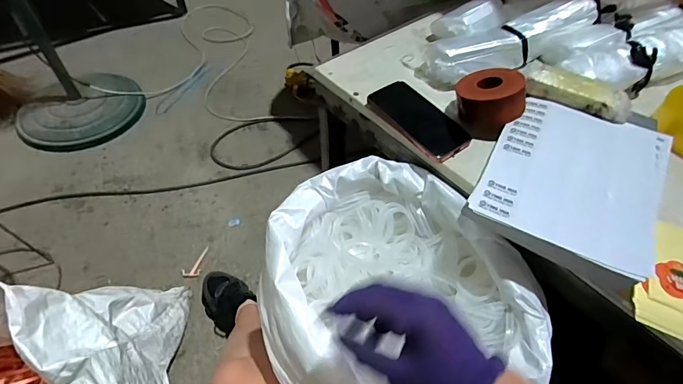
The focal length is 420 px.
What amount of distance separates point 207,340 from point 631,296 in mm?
896

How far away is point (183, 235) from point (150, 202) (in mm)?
172

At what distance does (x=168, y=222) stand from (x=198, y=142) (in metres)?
0.335

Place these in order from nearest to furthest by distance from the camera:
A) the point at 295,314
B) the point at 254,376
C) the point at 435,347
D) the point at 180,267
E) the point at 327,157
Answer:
the point at 435,347
the point at 295,314
the point at 254,376
the point at 327,157
the point at 180,267

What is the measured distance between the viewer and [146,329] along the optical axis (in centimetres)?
94.8

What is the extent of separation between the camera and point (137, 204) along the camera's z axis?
1286 mm

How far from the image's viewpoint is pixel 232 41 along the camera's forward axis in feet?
6.082

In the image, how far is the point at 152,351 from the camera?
0.942 m

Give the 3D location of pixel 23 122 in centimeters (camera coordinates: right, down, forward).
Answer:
(-104.7, -23.0, 145.0)

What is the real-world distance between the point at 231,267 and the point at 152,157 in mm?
520

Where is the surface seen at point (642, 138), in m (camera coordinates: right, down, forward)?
(0.425, -0.076, 0.559)

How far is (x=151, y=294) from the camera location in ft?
3.290

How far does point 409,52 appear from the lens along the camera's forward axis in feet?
2.474

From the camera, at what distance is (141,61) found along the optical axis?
5.565 ft

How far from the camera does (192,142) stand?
1.454m

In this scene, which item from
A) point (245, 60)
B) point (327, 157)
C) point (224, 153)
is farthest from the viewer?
point (245, 60)

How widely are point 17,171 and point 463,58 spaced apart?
4.521 feet

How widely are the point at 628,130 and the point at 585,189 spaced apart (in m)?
0.143

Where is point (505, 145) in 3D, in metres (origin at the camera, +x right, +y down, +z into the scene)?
(0.225, -0.064, 0.554)

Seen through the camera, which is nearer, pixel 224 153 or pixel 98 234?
pixel 98 234

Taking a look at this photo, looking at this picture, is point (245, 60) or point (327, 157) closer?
point (327, 157)

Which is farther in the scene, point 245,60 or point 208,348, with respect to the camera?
point 245,60

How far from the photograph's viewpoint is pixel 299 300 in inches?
19.07
